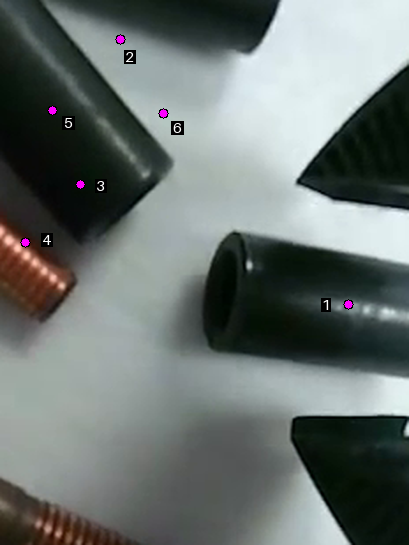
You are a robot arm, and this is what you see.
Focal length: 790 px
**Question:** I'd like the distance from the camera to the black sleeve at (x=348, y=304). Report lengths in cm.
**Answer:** about 11.5cm

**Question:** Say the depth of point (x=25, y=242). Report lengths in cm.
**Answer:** about 11.1cm

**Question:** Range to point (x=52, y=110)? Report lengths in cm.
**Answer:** about 10.8cm

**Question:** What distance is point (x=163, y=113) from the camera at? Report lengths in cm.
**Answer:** about 12.9cm

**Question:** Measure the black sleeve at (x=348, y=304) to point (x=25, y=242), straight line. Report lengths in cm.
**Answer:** about 4.6cm

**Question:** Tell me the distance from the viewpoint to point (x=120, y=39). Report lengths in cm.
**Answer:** about 13.0cm

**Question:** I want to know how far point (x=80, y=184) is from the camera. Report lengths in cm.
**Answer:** about 10.9cm

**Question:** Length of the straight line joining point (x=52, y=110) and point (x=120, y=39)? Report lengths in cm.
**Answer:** about 2.8cm

